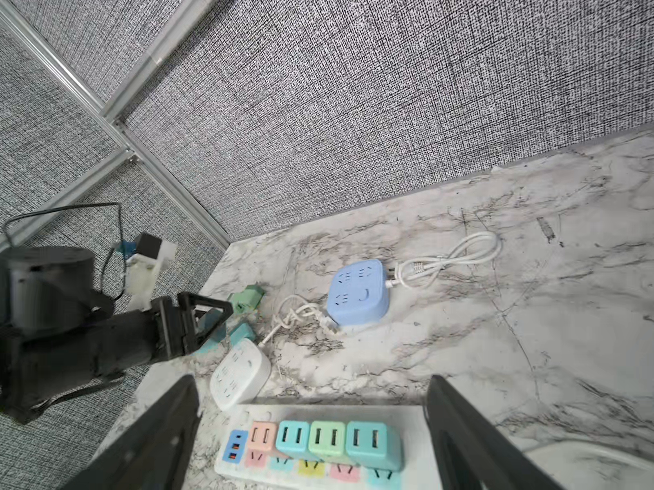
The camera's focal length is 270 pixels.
- between point (271, 120) and point (195, 160) which is further from camera
- Point (195, 160)
- how far away is point (108, 383) from the camera in this shot
Answer in cm.
- 26.9 centimetres
- how far away is point (175, 220) from point (514, 102)
Answer in cm.
- 89.4 centimetres
- How much further from the lens than point (285, 286) is point (175, 220) in cm?
- 23.6 centimetres
- Any idea how far point (271, 120) is from point (108, 383) in cm?
- 50.7 centimetres
- What's the extra depth of point (514, 102) beyond point (561, 473) in cm?
- 18.4 centimetres
